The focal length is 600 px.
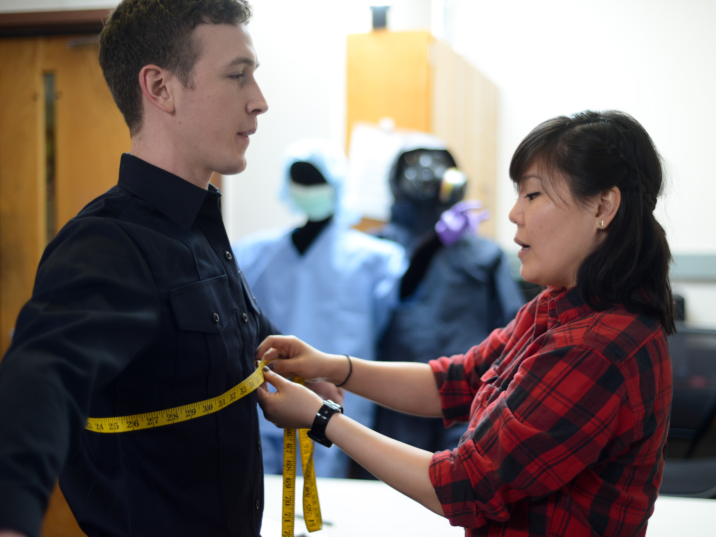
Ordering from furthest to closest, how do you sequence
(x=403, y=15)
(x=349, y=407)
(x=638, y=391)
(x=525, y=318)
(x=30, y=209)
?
(x=403, y=15) → (x=30, y=209) → (x=349, y=407) → (x=525, y=318) → (x=638, y=391)

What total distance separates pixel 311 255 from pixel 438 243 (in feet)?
1.85

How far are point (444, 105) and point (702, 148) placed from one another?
7.22 ft

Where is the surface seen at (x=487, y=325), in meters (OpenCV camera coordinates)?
(0.57, 0.25, 2.60)

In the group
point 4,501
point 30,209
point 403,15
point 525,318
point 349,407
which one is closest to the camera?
point 4,501

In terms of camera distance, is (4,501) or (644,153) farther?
(644,153)

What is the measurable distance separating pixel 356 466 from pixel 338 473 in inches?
11.6

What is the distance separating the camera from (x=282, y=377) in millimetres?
1225

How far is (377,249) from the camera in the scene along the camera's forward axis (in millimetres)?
2643

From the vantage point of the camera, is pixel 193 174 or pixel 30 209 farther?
pixel 30 209

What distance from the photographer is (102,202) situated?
0.91m

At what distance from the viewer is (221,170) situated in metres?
1.05

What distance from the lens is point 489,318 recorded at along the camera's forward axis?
2618 mm

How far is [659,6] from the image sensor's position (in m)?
4.40

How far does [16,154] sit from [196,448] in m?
2.64

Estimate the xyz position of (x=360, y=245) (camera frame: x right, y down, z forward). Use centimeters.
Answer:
(1, -10, 265)

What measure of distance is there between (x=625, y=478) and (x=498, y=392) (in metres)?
0.26

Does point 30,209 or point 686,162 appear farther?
point 686,162

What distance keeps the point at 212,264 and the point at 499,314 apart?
1.82m

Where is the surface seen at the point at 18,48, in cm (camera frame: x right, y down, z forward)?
(-165, -107, 295)

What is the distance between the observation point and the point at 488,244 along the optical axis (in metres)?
2.67

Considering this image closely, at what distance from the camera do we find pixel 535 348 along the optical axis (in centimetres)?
108

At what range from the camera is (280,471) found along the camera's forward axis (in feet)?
7.93
